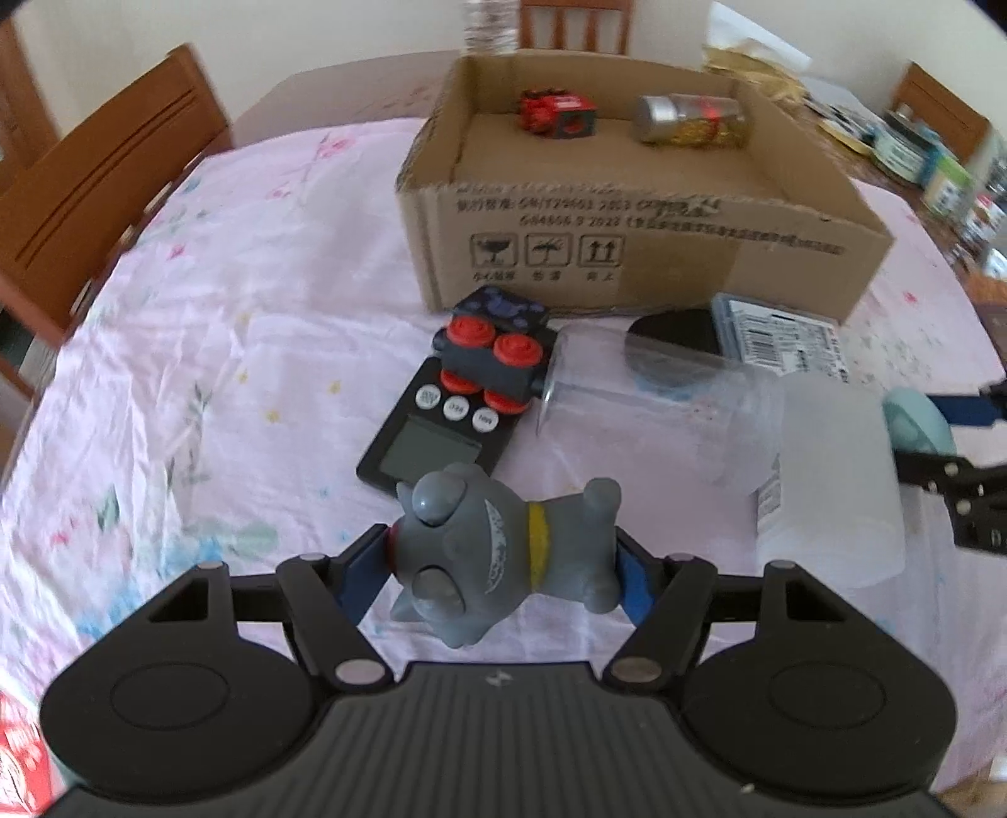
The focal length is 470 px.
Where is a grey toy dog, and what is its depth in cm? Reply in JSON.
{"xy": [470, 549], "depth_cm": 11.8}
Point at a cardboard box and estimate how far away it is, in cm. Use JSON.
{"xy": [603, 219], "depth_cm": 18.1}
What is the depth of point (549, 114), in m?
0.30
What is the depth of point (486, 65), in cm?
30.3
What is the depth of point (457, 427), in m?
0.20
